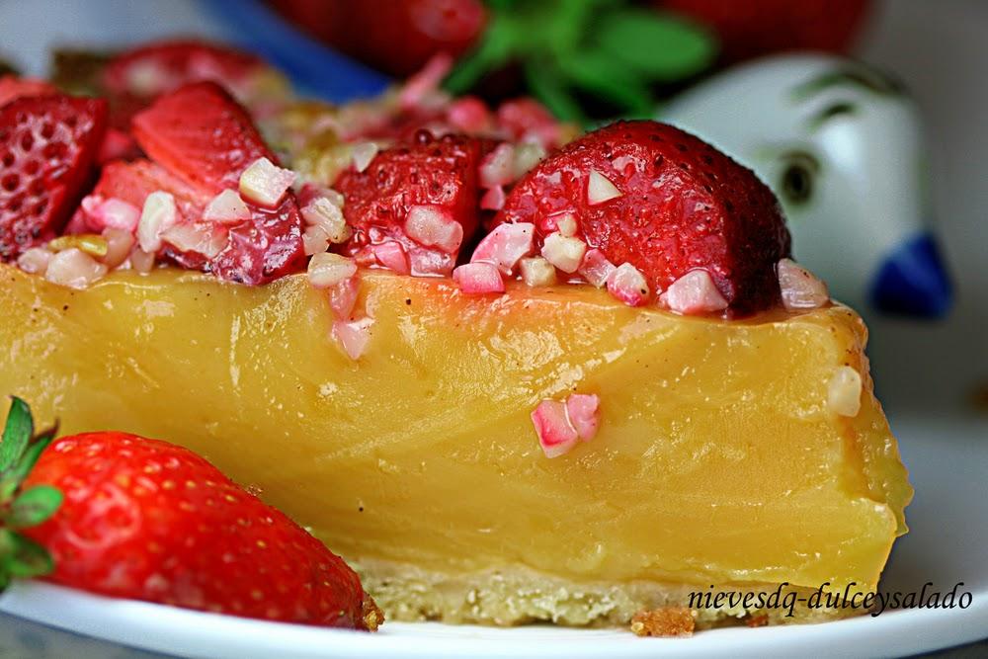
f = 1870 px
**Question:** camera to the red strawberry on top seen at 662,209 distance pls
Options: 32.5 centimeters | 19.2 centimeters | 55.0 centimeters
**Answer:** 19.2 centimeters

**Question:** What is the depth value of the tart base crust?
Options: 20.1 centimeters | 185.8 centimeters | 88.6 centimeters | 42.2 centimeters
**Answer:** 20.1 centimeters

